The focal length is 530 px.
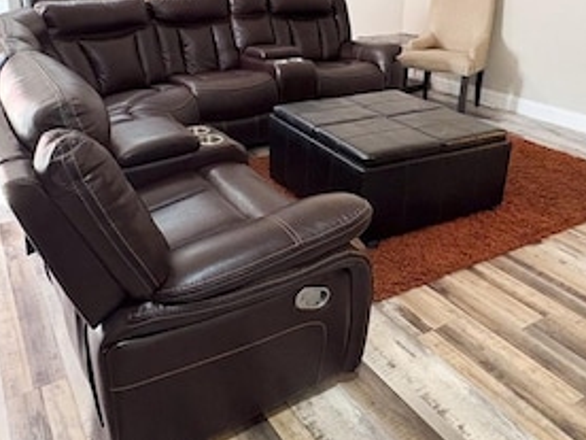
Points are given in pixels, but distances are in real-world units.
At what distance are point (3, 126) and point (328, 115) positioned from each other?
1.62 metres

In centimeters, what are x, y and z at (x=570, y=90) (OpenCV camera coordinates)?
(204, -99, 381)

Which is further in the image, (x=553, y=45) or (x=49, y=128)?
(x=553, y=45)

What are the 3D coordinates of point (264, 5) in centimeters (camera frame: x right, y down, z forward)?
(-21, -160, 366)

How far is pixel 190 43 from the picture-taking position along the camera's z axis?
3.44 m

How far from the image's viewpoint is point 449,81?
15.7 ft

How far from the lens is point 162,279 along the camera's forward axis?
1228 mm

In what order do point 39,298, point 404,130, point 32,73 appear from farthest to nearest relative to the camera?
point 404,130
point 39,298
point 32,73

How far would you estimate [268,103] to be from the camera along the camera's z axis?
327cm

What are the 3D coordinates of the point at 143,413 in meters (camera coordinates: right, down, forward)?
(-0.35, 0.42, 1.33)

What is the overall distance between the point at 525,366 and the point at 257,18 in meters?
2.83

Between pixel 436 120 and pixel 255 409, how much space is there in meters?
1.67

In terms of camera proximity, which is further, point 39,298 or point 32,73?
point 39,298

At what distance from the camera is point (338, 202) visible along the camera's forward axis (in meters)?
1.43

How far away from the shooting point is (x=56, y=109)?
1275 millimetres

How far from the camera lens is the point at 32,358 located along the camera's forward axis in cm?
182

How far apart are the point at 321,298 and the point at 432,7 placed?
145 inches

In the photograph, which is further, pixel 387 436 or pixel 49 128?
pixel 387 436

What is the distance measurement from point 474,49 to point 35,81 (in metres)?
3.45

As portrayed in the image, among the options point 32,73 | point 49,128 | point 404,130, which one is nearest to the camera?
point 49,128

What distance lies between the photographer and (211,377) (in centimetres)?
139

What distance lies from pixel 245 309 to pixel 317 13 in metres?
3.14

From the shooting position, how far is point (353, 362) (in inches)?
65.5
